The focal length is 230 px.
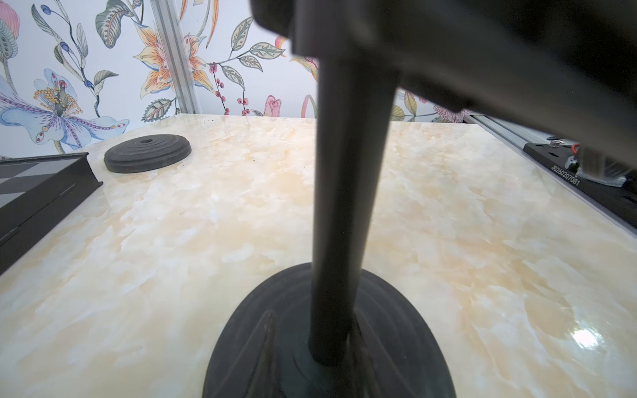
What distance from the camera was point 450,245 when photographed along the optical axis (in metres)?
0.19

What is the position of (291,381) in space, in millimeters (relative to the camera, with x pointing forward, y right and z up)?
(89, -10, -66)

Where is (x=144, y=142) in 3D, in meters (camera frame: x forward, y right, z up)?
(0.338, -0.263, 0.080)

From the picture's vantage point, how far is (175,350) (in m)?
0.12

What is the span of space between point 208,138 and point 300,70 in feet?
0.93

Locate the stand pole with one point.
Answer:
(343, 208)

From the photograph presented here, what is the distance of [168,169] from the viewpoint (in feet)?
1.03

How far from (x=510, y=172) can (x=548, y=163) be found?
0.06m

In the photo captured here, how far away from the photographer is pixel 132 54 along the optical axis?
0.49 metres

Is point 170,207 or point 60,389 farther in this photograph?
point 170,207

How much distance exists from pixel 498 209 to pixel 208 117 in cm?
57.1

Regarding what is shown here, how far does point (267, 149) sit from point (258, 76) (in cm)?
31.0

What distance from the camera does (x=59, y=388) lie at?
11.1 cm

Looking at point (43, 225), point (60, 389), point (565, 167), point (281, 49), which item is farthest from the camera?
point (281, 49)

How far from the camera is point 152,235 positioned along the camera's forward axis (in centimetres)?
20.2

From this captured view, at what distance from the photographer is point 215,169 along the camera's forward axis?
313mm

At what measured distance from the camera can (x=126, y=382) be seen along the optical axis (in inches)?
4.43

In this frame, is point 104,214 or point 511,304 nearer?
point 511,304
